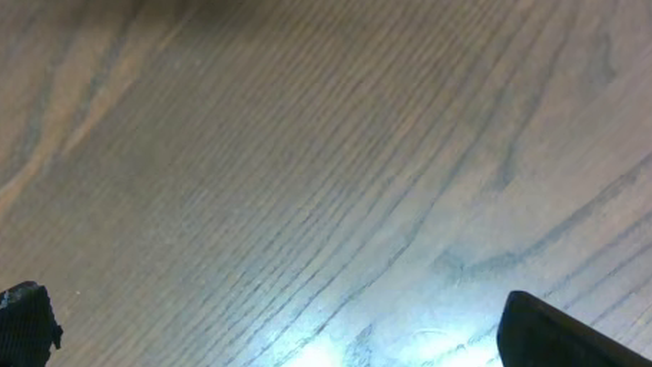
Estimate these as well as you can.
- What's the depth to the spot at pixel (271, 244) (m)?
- Approximately 0.249 metres.
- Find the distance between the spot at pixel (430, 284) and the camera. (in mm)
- Looks like 259 millimetres.
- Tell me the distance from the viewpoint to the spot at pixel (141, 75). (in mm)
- Its depth is about 231 millimetres.
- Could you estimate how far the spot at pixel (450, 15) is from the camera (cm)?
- The spot at pixel (450, 15) sits about 24.3 centimetres away.
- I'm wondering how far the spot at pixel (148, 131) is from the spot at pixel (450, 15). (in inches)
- I'd say 6.6 inches.
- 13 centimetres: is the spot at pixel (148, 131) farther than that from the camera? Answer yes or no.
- Yes.
